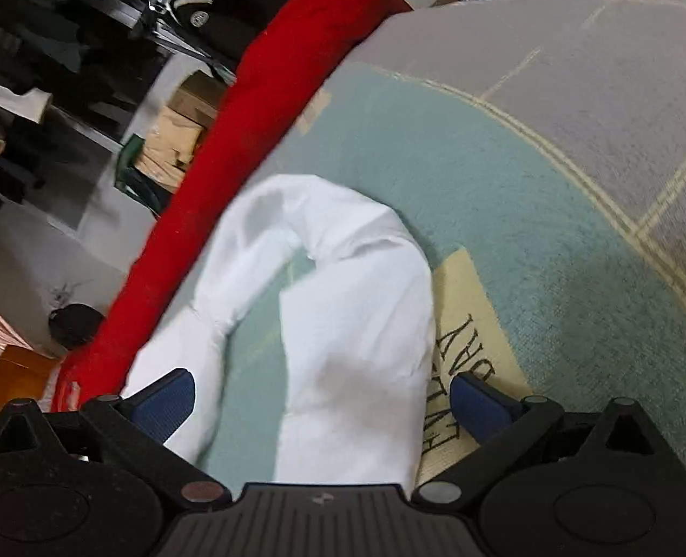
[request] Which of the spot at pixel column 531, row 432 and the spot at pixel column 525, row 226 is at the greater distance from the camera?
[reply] The spot at pixel column 525, row 226
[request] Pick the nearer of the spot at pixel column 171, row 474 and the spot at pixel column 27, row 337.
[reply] The spot at pixel column 171, row 474
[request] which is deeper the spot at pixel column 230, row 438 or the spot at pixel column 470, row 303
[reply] The spot at pixel column 230, row 438
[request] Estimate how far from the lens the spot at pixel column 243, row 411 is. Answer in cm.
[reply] 27.3 cm
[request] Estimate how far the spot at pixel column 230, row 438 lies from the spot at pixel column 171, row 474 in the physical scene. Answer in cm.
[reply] 23.2 cm
